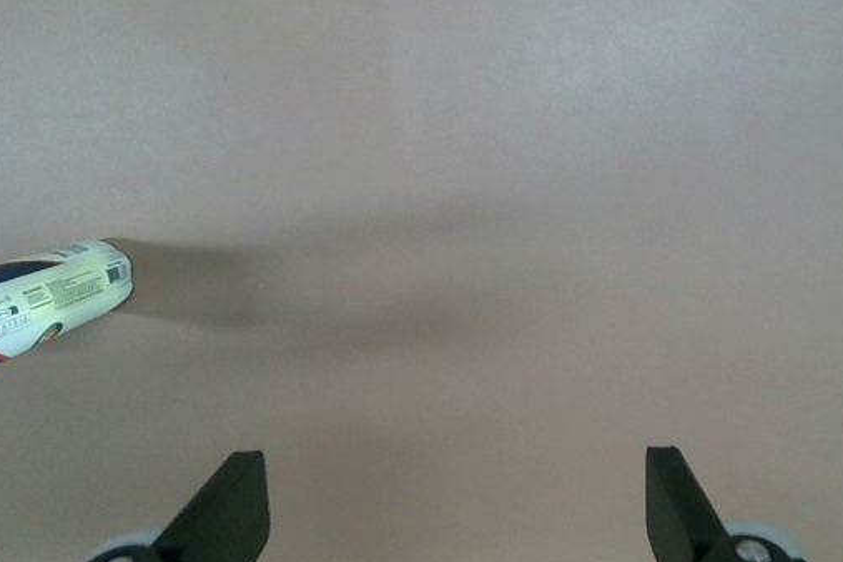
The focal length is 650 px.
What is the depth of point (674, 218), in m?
0.611
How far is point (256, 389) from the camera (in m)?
0.655
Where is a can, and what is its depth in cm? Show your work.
Position in the image: (50, 300)
Edges: (30, 257), (52, 338)
Size in the image = sqrt((52 - 30)^2 + (338 - 257)^2) = 84 px
Real size ≈ 7.1 cm
Distance = focal length * real size / size in the image = 650 * 7.1 / 84 = 54.9 cm
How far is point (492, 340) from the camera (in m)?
0.638
